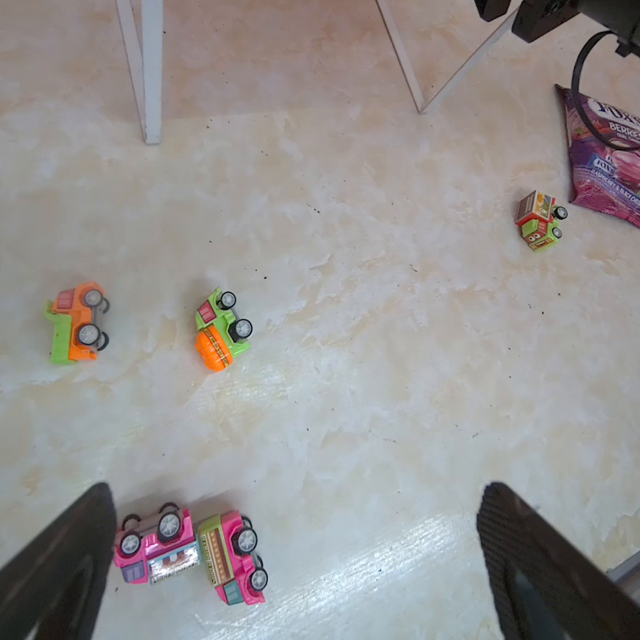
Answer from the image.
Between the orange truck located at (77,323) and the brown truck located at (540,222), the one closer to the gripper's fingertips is the orange truck.
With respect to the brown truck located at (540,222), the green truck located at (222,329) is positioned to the left in the frame.
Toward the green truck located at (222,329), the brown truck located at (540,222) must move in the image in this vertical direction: down.
